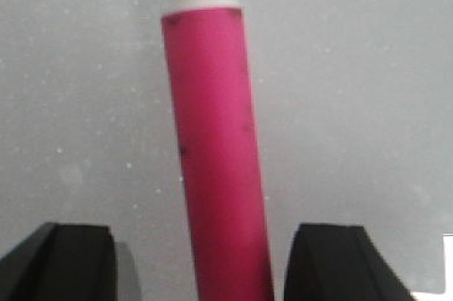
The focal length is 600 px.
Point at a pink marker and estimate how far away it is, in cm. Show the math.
Location: (203, 20)
Edge pixels: (190, 223), (263, 213)
Apparent span = √((263 - 190)² + (223 - 213)²) = 74 px
True span ≈ 1.3 cm
Depth = focal length × true span / apparent span = 600 × 1.3 / 74 = 10.5 cm
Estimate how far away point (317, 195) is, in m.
0.122
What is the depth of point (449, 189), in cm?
12.2
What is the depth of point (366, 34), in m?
0.118
